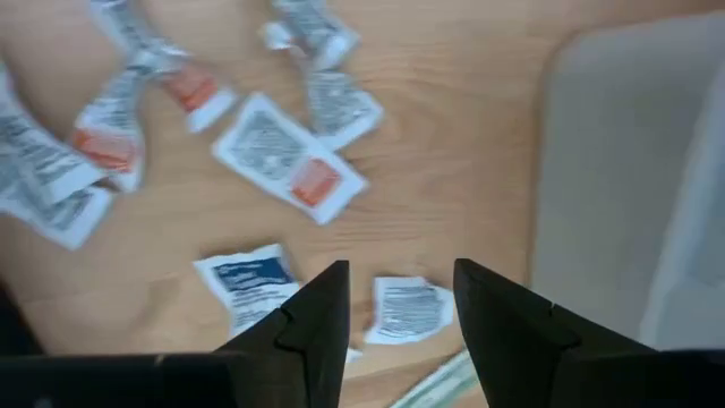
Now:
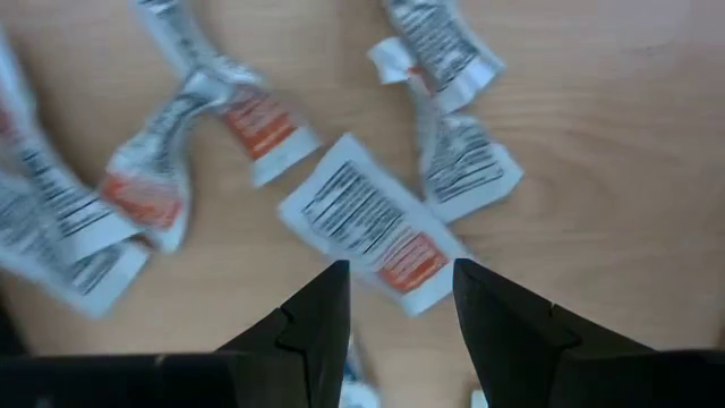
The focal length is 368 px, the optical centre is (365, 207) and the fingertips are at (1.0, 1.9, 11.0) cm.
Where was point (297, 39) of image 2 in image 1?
[211, 24]
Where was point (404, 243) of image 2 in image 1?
[307, 168]
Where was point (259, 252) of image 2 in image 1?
[202, 184]
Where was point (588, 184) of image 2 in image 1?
[428, 115]
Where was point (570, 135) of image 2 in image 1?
[411, 83]
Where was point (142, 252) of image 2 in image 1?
[107, 193]
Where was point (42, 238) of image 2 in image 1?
[24, 187]
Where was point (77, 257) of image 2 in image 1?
[55, 200]
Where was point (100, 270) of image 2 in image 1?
[74, 210]
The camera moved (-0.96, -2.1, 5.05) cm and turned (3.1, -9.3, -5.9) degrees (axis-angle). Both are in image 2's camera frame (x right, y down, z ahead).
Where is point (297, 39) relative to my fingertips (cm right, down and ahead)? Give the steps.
Match in image 1: (211, 24)
Lens distortion: small
Corrected for the turn = (211, 24) rotated by (-3.1, 9.3, 5.9) degrees = (297, 45)
Shift in y = 45 - 39 = 6 px, too small to triangulate
Estimated depth ≈ 9.4 cm
Right of the camera = (x - centre x) × depth / focal length = (297 - 365) × 9.4 / 368 = -1.7 cm
Down from the camera = (y - centre y) × depth / focal length = (39 - 207) × 9.4 / 368 = -4.3 cm
From the fingertips = (right, down, depth) - fingertips = (-1.7, -4.3, 9.4) - (1.0, 1.9, 11.0) = (-2.7, -6.2, -1.6) cm
Is that point where the fingertips would close? no
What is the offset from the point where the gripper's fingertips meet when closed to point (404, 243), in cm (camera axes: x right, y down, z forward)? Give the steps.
Match in image 1: (307, 168)
Lens distortion: small
Corrected for the turn = (307, 168) rotated by (-3.1, 9.3, 5.9) degrees = (370, 186)
Shift in y = 186 - 243 = -57 px
Pixels from centre = 186 - 207 = -21 px
Depth = (focal length × move down - pixels from centre × move ahead) / shift = (368 × (-2.1) - (-21) × 5.05) / (-57) = (-772.8 - (-106.05)) / (-57) = -666.75 / (-57) = 11.7 cm
Right of the camera = (x - centre x) × depth / focal length = (404 - 365) × 11.7 / 368 = 1.2 cm
Down from the camera = (y - centre y) × depth / focal length = (243 - 207) × 11.7 / 368 = 1.1 cm
From the fingertips = (right, down, depth) - fingertips = (1.2, 1.1, 11.7) - (1.0, 1.9, 11.0) = (0.2, -0.8, 0.7) cm
Is that point where the fingertips would close? maybe
